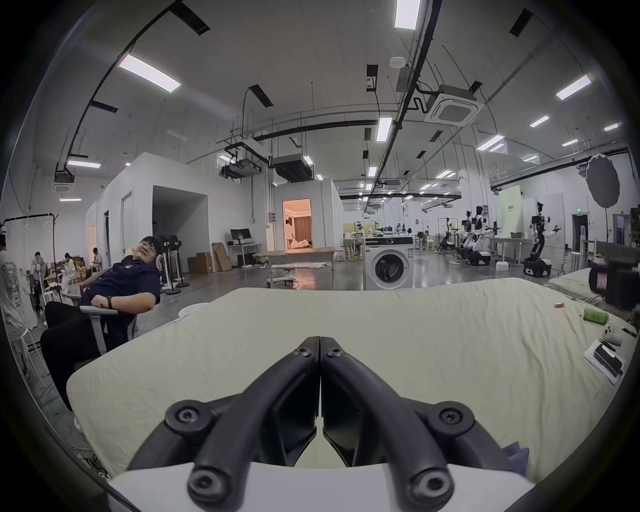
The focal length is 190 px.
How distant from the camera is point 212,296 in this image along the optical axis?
9.398ft

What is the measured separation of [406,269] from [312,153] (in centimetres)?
862.9

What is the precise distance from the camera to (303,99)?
463.6 centimetres

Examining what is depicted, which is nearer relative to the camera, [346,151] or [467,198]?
[467,198]

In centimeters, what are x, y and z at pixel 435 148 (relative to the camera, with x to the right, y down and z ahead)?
(567.6, -534.9, 720.4)

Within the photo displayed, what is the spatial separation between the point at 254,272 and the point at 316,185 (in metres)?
4.140

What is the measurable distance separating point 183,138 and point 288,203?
17.851 feet

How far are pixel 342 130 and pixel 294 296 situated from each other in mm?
7897

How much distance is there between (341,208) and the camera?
8.413 metres

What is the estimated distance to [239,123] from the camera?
5.399 meters

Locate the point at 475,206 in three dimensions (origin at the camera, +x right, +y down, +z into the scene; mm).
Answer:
(5767, -1864, 5343)

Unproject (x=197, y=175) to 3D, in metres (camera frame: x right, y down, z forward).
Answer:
(-3.524, -2.313, 4.358)

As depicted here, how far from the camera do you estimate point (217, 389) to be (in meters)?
0.314

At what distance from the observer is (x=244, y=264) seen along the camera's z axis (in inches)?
230.28

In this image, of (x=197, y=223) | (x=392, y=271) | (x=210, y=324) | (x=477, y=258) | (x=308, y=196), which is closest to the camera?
(x=210, y=324)

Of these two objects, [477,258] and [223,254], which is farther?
[223,254]

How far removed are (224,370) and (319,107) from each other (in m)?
7.014

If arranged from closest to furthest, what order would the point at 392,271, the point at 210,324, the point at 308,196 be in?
1. the point at 210,324
2. the point at 392,271
3. the point at 308,196

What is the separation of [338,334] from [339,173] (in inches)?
393.98

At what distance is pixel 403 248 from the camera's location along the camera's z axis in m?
2.081

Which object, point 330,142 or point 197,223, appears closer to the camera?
point 197,223

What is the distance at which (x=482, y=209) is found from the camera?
375.9cm

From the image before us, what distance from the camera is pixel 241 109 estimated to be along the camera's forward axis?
4.654 meters
